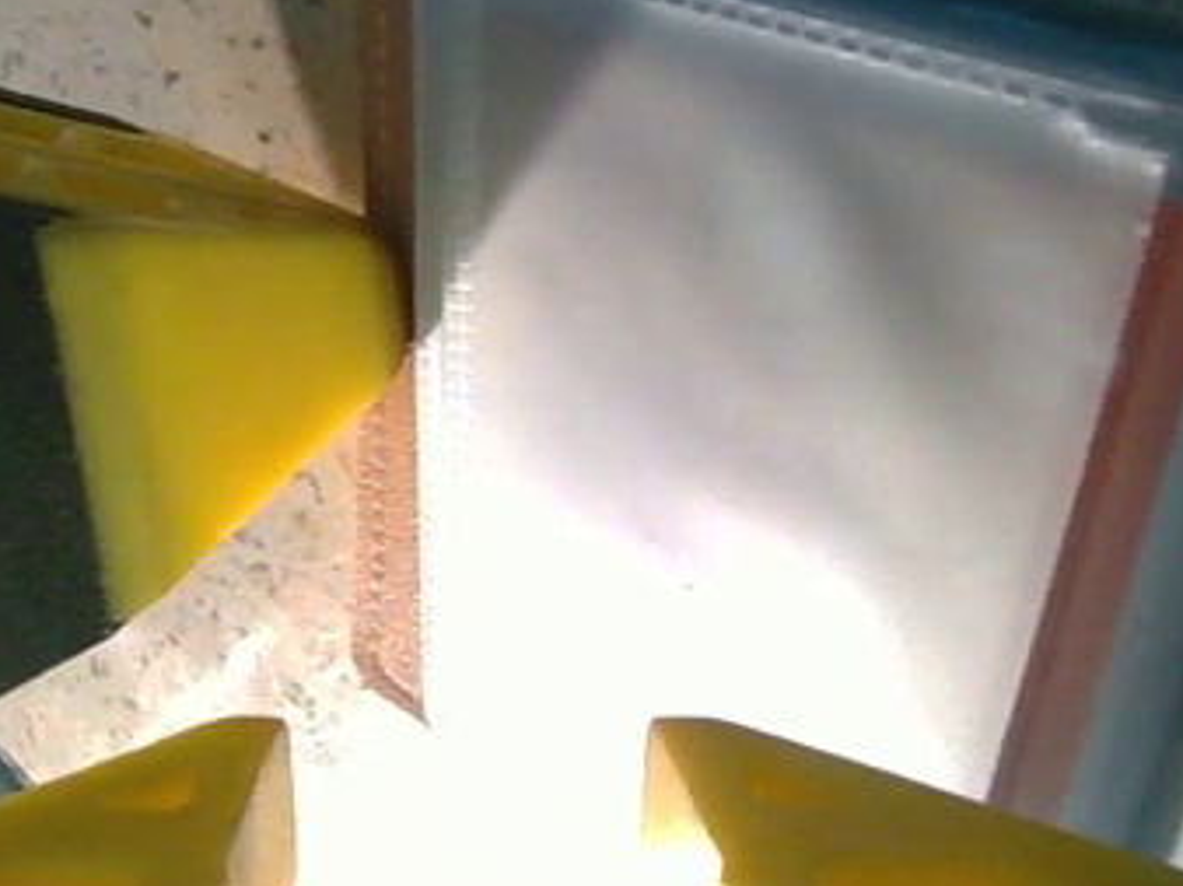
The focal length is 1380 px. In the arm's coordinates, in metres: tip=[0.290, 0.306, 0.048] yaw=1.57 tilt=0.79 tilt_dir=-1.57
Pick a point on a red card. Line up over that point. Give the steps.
Red card: pixel (1107, 509)
Spot straight below the gripper: (690, 610)
Offset right in the image ≈ 0.028 m
Offset up in the image ≈ 0.024 m
Image right, in the arm's axes = (cos(yaw), sin(yaw)) = (cos(1.57), sin(1.57)) = (0.001, 1.000)
Image up, in the arm's axes = (-sin(yaw), cos(yaw)) = (-1.000, 0.001)
Move = offset right · image right + offset up · image up = 0.028 · (0.001, 1.000) + 0.024 · (-1.000, 0.001) = (-0.024, 0.028) m
Target = tip + move = (0.290, 0.306) + (-0.024, 0.028) = (0.266, 0.334) m
Length of the move = √((-0.024)² + 0.028²) = 0.037 m
Lined up before moving (within 0.02 m)? 0.037 ≥ 0.02, so no
